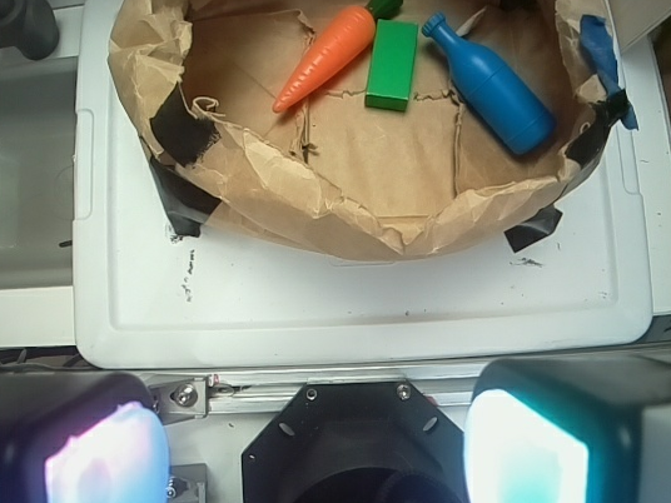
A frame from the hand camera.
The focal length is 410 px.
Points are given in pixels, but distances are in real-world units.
Input: What's the distance between point 271,312 and point 363,109? Roughly is fine.
Output: 155mm
Input: What's the camera depth reading for point 71,315? Roughly is fine.
Output: 286mm
Input: depth of point 363,109
Roughly is fine.
Output: 291mm
Input: quick q: point 420,64 under 730mm from the cam?
Output: yes
Input: what depth is point 271,312 at
Roughly is fine.
Output: 281mm
Input: What depth would a depth sensor at the camera report for point 158,285? Roughly is fine.
Output: 280mm
Input: Check whether the distance from the camera to point 94,258 exceeds 500mm.
Output: no
Input: What depth would a depth sensor at the camera report for point 566,264? Roughly is fine.
Output: 293mm
